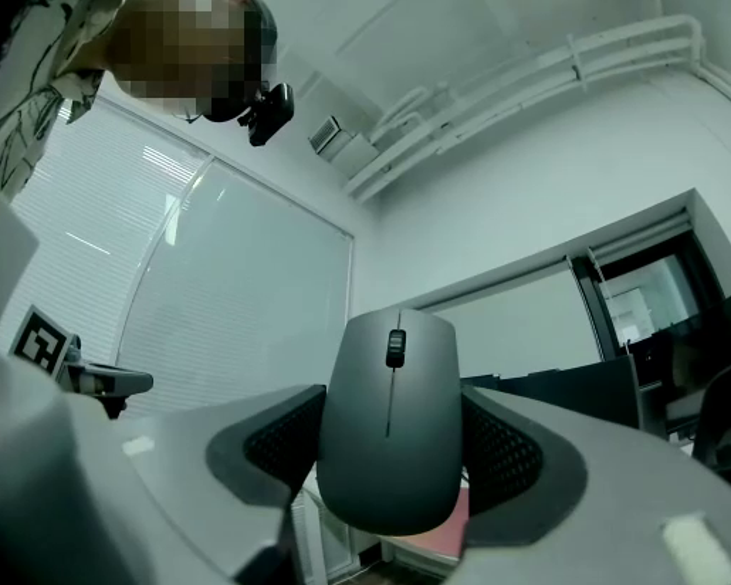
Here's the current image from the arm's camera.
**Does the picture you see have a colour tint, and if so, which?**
Yes, a cool greenish tint

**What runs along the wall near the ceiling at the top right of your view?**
White pipes

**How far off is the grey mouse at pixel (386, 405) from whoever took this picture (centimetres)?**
9.0 centimetres.

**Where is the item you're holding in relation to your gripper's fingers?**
It is between the two fingers of my gripper.

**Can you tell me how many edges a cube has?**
12 edges

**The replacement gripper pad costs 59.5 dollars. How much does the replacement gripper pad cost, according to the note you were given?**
The replacement gripper pad costs 59.5 dollars.

